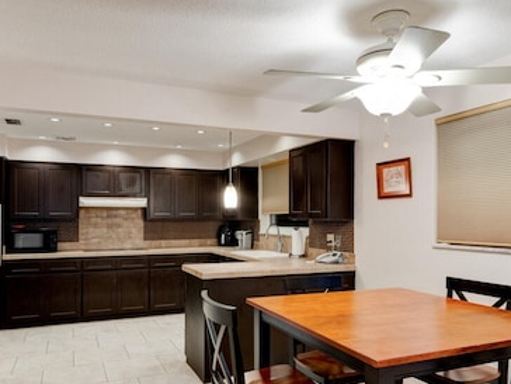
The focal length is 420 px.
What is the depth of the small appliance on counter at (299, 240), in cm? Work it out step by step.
Opposite edges: (300, 227), (298, 257)
Real size ≈ 35.6 cm
Size in pixels = √((300 - 298)² + (257 - 227)²) = 30 px
Distance = focal length × real size / size in pixels = 420 × 35.6 / 30 = 498.4 cm
